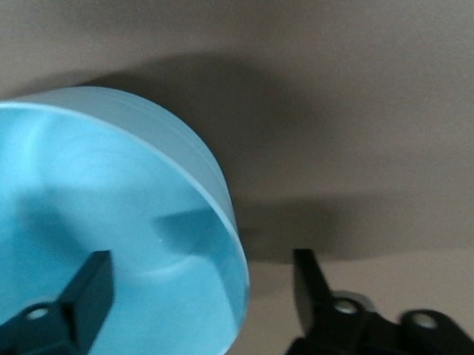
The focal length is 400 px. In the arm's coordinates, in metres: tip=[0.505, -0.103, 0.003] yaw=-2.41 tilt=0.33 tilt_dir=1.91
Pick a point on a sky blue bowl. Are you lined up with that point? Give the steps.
Sky blue bowl: pixel (18, 187)
Spot straight below the gripper: (203, 266)
Error right in the picture ~ -0.077 m
Error up in the picture ~ 0.031 m
Picture right, in the arm's axes = (cos(yaw), sin(yaw)) = (cos(-2.41), sin(-2.41)) = (-0.744, -0.668)
Picture up, in the arm's axes = (-sin(yaw), cos(yaw)) = (0.668, -0.744)
Move = error right * picture right + error up * picture up = -0.077 * (-0.744, -0.668) + 0.031 * (0.668, -0.744) = (0.078, 0.028) m
Goal = tip + move = (0.505, -0.103) + (0.078, 0.028) = (0.583, -0.075) m
Distance to move = sqrt(0.078**2 + 0.028**2) = 0.083 m
Lined up (within 0.02 m)? 0.083 >= 0.02, so no
